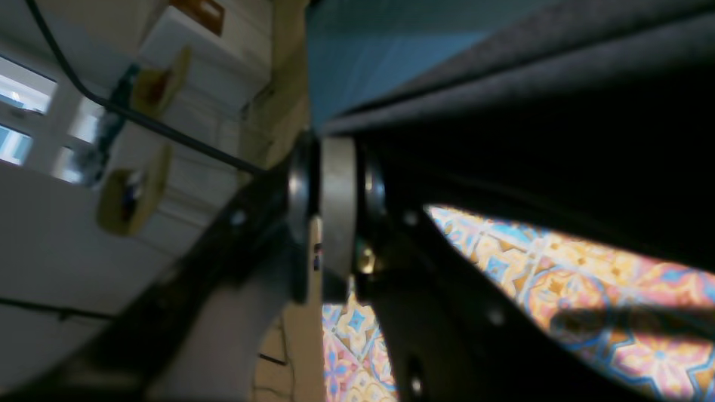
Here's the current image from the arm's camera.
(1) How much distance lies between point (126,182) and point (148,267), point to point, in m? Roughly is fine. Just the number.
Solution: 0.5
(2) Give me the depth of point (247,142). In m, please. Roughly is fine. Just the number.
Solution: 2.7
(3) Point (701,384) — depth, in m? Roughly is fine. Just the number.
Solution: 0.4
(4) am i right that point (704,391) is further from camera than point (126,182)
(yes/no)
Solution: No
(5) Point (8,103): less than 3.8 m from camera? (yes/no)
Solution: Yes
